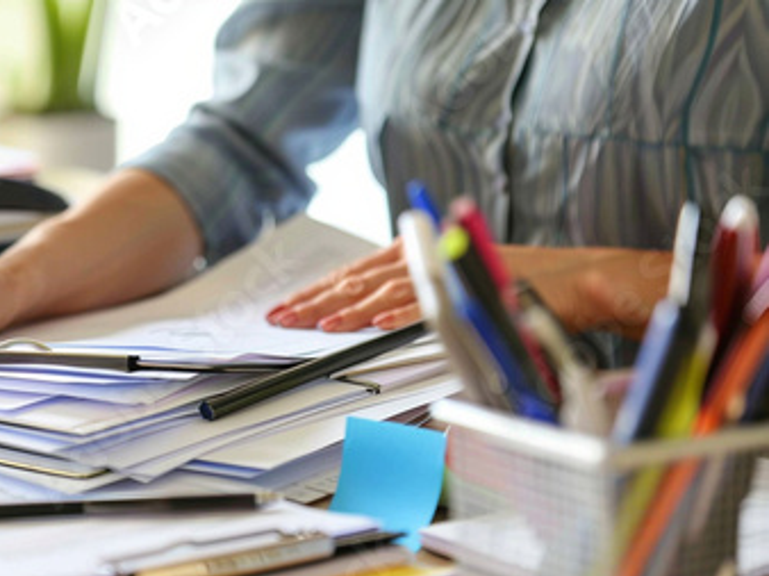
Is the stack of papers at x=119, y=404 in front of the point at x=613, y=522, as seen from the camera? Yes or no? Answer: no
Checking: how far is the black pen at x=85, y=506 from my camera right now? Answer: ~0.734 m
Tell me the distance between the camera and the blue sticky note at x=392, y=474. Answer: ~0.776 m
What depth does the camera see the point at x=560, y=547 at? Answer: ~0.596 m
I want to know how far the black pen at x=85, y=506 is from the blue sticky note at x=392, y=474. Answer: ~0.124 m
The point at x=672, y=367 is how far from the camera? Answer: ~0.572 m
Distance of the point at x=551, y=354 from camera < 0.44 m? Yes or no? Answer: no
